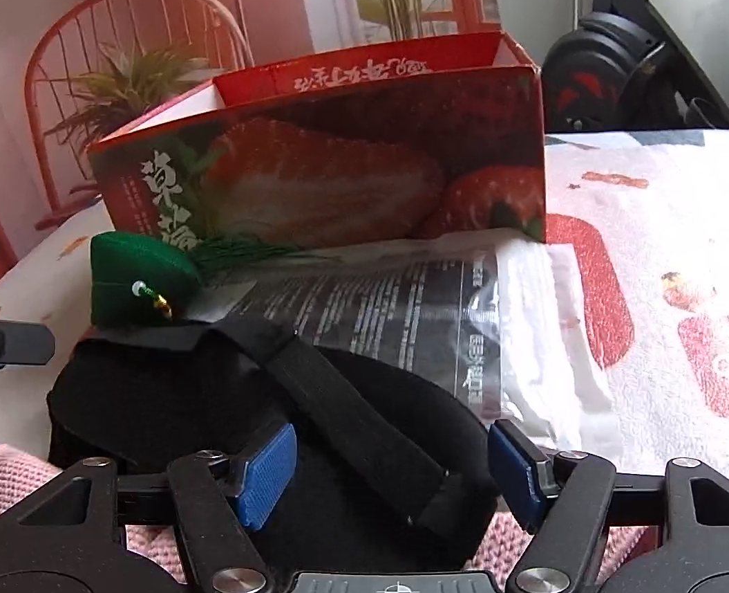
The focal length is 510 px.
the point at (x=283, y=139) depth from viewpoint:
29.8cm.
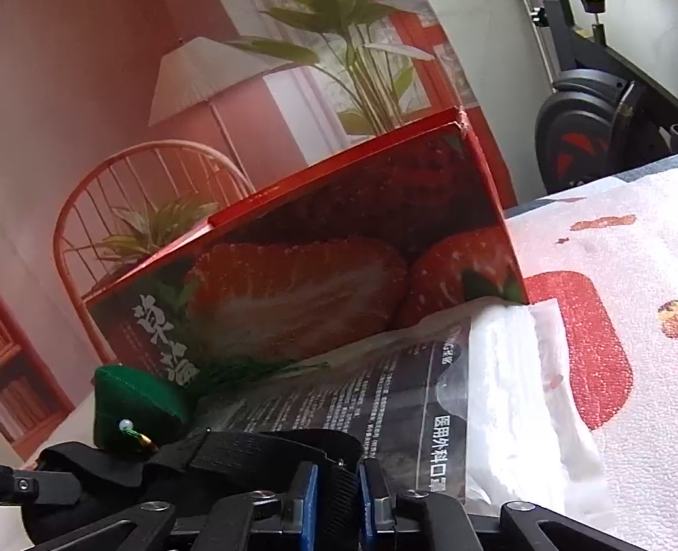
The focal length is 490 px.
the point at (x=36, y=506) depth from viewpoint:
20.2cm.
